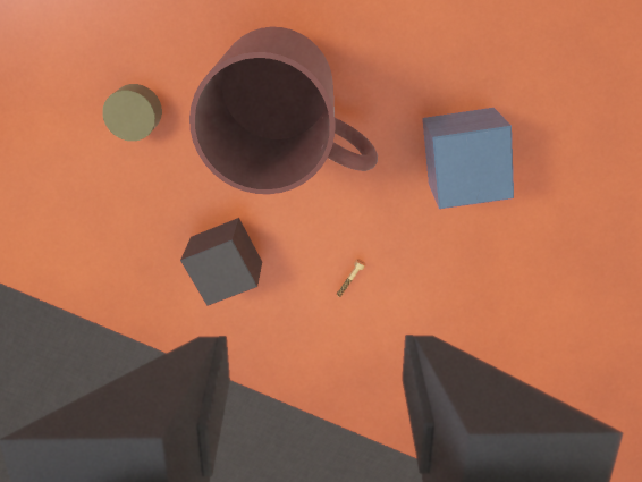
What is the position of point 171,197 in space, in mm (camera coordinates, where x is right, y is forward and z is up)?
(-114, 496, 33)

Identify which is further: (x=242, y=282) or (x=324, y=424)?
(x=324, y=424)

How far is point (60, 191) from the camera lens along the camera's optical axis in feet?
1.62

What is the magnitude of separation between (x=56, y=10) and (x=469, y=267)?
357 millimetres

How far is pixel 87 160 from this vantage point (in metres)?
0.48

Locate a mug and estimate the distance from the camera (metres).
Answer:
[271,115], 0.464 metres

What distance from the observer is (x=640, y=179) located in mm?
487

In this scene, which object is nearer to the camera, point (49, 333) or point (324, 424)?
point (49, 333)

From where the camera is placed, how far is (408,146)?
18.80 inches

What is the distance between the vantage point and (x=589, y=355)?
55.7cm

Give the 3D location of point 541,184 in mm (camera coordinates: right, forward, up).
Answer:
(169, 490, 44)

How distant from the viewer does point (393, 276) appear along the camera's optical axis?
52.4cm

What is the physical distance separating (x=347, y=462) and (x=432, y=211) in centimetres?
118.9

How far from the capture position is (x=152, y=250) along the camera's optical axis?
0.52 meters

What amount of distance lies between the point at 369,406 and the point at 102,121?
0.33 metres

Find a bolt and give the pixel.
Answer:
[357, 267]

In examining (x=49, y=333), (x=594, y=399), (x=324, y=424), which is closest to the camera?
(x=594, y=399)

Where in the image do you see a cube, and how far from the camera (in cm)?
(469, 158), 42.7 cm

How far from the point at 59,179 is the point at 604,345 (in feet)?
1.53

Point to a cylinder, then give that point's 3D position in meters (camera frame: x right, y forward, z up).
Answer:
(132, 112), at (-0.130, 0.446, 0.088)

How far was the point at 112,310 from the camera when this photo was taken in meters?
0.54
